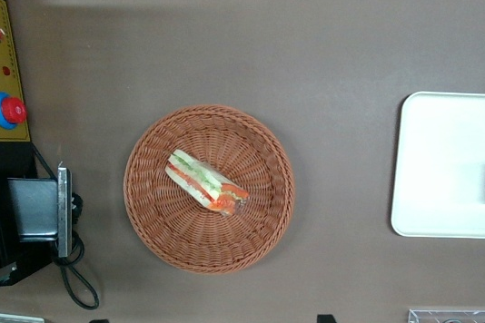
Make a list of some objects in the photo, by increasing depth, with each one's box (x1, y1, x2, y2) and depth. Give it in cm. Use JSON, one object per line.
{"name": "wrapped sandwich", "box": [165, 150, 249, 216], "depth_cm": 53.0}
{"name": "round wicker basket", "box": [124, 105, 295, 274], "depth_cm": 65.6}

